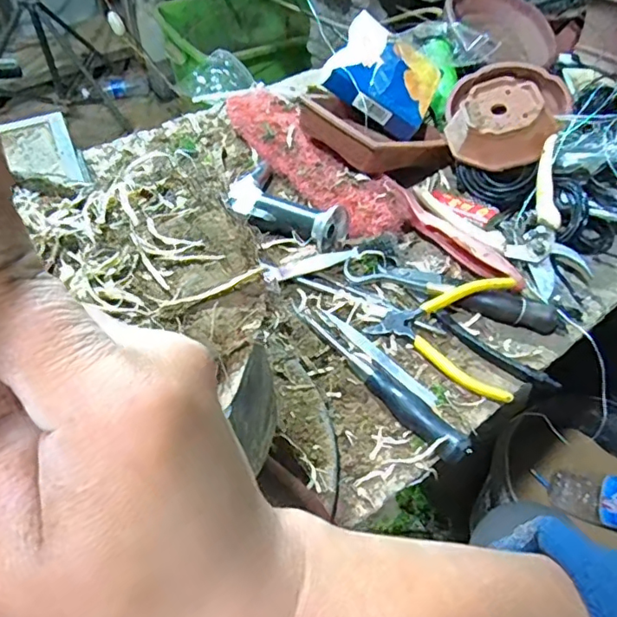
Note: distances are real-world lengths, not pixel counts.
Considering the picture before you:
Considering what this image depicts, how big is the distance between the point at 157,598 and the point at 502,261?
41.8 centimetres

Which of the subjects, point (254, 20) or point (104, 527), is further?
point (254, 20)

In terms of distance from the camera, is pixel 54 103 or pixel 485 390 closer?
pixel 485 390

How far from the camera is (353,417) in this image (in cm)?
39.5

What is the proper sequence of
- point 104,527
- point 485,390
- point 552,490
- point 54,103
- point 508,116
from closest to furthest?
point 104,527
point 485,390
point 508,116
point 552,490
point 54,103

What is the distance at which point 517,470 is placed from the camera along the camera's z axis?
0.874 m

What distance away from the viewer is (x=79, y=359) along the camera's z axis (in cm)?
11.5

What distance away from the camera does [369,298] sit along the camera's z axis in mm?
463

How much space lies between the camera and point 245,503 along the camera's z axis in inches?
5.73

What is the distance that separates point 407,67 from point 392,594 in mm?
550

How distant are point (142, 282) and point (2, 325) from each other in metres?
0.131

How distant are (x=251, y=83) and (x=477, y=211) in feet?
1.042

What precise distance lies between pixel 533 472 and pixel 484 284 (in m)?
0.551

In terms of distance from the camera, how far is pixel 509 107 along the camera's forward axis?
1.756 feet

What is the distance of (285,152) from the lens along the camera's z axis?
0.549 metres

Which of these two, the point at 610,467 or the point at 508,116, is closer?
the point at 508,116

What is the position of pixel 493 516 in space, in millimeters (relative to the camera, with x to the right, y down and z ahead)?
(198, 223, 578)

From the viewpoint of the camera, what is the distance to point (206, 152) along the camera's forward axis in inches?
23.33

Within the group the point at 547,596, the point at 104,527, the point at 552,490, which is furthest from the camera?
the point at 552,490

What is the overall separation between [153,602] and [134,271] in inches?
6.30

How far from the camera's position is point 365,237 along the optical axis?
0.493 meters

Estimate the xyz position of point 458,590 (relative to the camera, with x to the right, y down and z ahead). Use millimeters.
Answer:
(49, 92, 177)

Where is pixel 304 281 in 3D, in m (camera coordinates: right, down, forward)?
(-0.003, -0.024, 0.472)
